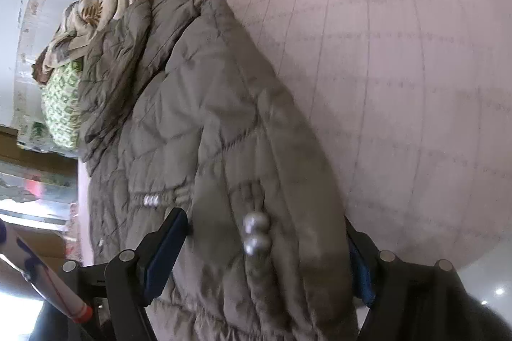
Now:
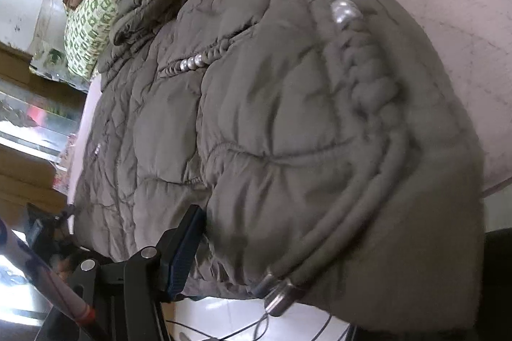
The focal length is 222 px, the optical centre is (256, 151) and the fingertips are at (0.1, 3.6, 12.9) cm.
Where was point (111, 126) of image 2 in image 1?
[107, 230]
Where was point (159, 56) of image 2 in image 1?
[127, 170]
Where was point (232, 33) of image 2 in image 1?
[175, 186]
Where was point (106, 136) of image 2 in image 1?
[105, 237]
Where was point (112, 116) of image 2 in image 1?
[105, 219]
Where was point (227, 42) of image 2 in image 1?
[173, 194]
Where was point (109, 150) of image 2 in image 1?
[111, 251]
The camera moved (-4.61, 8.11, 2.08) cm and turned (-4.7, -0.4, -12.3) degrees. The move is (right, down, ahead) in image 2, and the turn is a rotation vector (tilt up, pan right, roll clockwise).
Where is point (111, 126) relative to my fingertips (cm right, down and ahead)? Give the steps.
Same point in image 1: (107, 230)
Lens distortion: too large to triangulate
Depth ≈ 25.3 cm
Right of the camera ≈ -19.7 cm
Down from the camera ≈ -3.4 cm
From the fingertips = (right, down, depth) − fingertips = (-19.7, -3.4, 25.3) − (0.1, 3.6, 12.9) = (-19.8, -7.0, 12.4) cm
If I closed now, would that point be between the fingertips? no
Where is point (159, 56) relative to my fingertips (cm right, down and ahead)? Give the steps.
Same point in image 1: (127, 170)
Lens distortion: too large to triangulate
Depth ≈ 22.8 cm
Right of the camera ≈ -11.6 cm
Down from the camera ≈ -11.3 cm
From the fingertips = (right, down, depth) − fingertips = (-11.6, -11.3, 22.8) − (0.1, 3.6, 12.9) = (-11.7, -14.9, 9.9) cm
If I closed now, would that point be between the fingertips? no
